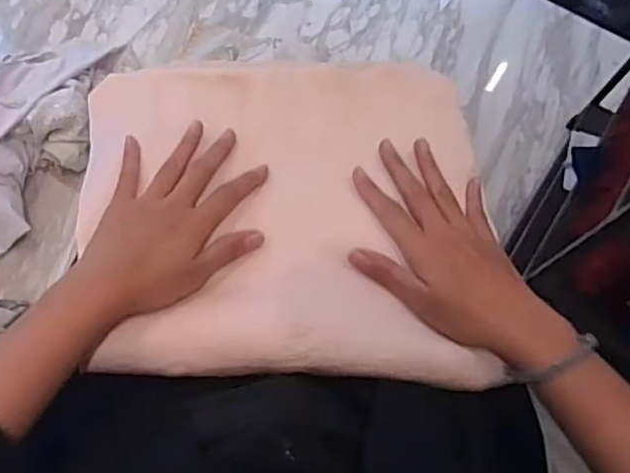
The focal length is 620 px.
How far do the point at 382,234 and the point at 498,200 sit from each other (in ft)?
2.57

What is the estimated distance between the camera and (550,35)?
1.35 m

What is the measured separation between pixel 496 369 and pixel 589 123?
2.950 ft

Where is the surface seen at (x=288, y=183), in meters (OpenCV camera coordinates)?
(-0.023, -0.045, 0.516)

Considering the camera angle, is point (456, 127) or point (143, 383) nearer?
point (143, 383)

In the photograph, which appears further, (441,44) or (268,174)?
(441,44)

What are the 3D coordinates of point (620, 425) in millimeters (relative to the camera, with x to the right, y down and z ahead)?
(185, 114, 393)

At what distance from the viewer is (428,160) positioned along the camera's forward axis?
0.51m

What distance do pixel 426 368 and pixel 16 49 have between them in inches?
45.12

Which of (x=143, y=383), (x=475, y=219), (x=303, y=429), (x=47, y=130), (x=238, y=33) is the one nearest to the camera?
(x=303, y=429)

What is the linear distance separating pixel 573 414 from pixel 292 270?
0.21m

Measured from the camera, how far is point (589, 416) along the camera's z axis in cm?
40.3

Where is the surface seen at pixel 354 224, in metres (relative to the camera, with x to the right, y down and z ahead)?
(0.031, -0.010, 0.493)

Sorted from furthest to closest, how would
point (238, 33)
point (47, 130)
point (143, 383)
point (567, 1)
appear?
point (567, 1) → point (238, 33) → point (47, 130) → point (143, 383)

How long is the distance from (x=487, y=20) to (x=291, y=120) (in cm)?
98.9

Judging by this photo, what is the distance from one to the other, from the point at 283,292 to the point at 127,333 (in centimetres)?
11.6

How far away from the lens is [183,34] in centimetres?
127.8

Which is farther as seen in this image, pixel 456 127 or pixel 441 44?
pixel 441 44

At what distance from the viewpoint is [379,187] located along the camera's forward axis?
1.667ft

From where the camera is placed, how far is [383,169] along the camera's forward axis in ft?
1.69

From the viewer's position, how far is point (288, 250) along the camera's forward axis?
485mm

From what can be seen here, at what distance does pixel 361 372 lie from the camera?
1.438 feet

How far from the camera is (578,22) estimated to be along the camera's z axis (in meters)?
1.37
